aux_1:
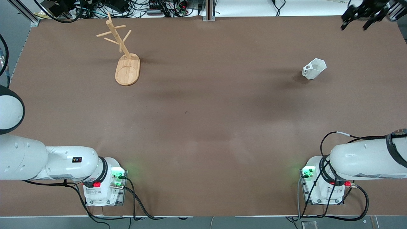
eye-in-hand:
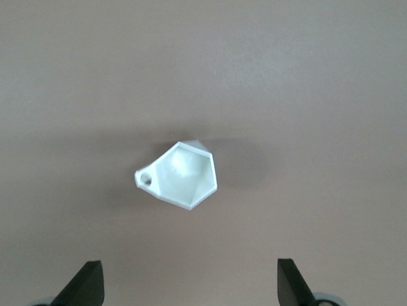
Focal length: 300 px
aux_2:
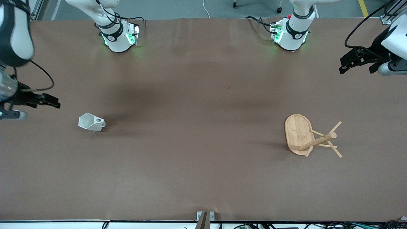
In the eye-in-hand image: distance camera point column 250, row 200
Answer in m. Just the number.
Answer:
0.483
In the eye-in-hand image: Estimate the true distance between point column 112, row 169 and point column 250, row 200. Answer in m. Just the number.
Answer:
0.231
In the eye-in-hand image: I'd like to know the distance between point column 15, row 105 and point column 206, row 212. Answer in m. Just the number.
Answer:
0.347
